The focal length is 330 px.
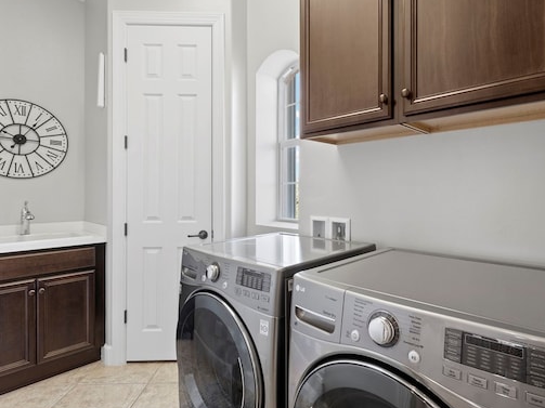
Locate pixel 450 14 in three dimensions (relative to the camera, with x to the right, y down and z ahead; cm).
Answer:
(56, -60, 100)

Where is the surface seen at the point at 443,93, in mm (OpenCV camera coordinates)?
(557, -359, 1033)

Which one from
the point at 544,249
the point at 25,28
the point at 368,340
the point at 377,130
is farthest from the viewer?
the point at 25,28

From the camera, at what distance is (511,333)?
1.98 feet

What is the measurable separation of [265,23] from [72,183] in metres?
2.13

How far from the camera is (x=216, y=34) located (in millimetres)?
2453

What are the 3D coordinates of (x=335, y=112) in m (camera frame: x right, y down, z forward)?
(0.27, -0.39, 1.36)

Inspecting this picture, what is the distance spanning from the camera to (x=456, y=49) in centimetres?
99

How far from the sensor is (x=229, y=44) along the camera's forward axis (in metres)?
2.46

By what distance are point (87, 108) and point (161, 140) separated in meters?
0.98

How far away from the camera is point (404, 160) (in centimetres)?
151

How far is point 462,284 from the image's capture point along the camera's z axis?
927 mm

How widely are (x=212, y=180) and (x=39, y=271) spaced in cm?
129

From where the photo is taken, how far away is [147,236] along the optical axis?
8.28 feet

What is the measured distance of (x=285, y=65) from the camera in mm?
2533

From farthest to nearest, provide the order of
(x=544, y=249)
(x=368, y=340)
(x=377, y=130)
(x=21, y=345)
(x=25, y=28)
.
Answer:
1. (x=25, y=28)
2. (x=21, y=345)
3. (x=377, y=130)
4. (x=544, y=249)
5. (x=368, y=340)

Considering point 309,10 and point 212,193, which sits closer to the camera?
point 309,10

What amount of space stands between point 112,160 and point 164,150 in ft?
1.23

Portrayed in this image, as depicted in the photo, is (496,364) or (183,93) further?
(183,93)

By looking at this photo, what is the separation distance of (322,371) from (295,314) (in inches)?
6.9

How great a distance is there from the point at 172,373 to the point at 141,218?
3.70ft

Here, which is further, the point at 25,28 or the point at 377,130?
the point at 25,28

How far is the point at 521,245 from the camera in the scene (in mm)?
1172
